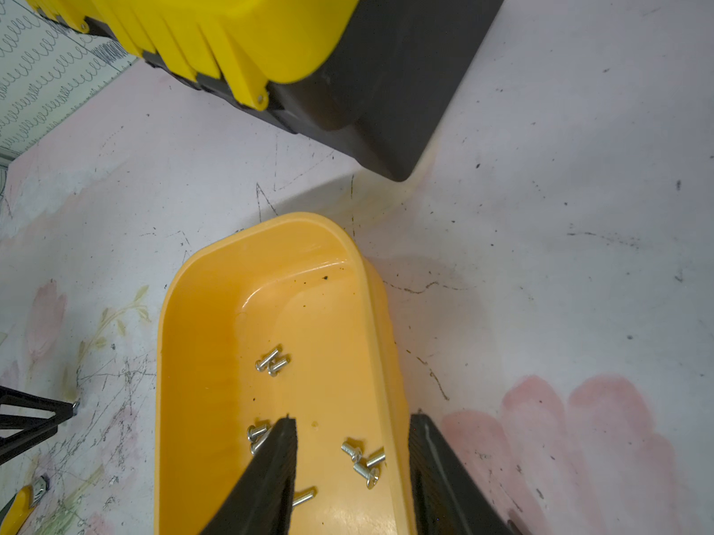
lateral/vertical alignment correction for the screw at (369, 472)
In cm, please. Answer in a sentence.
For the TCP to aim directly at the screw at (369, 472), the required in-plane correction is 1.2 centimeters to the right and 10.8 centimeters down.

